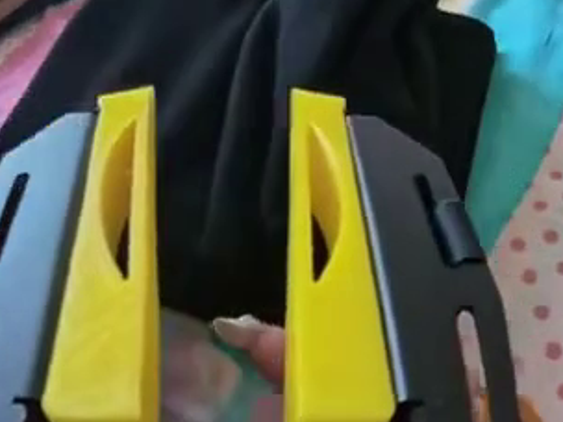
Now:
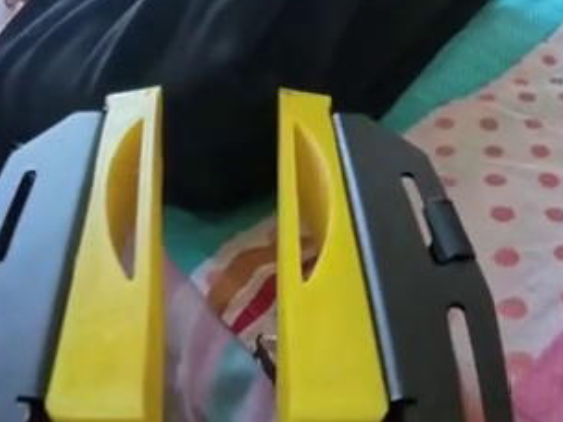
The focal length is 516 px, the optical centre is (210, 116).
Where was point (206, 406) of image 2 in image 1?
out of view
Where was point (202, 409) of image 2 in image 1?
out of view
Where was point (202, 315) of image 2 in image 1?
out of view
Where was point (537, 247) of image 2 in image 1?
out of view
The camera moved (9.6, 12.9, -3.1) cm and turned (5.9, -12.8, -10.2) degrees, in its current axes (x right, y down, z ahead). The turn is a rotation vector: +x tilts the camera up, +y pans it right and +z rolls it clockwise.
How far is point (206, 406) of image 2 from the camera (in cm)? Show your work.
Match in image 1: out of view, so can't triangulate
Estimated depth ≈ 18.7 cm
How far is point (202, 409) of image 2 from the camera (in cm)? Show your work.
Match in image 1: out of view, so can't triangulate
Estimated depth ≈ 18.8 cm
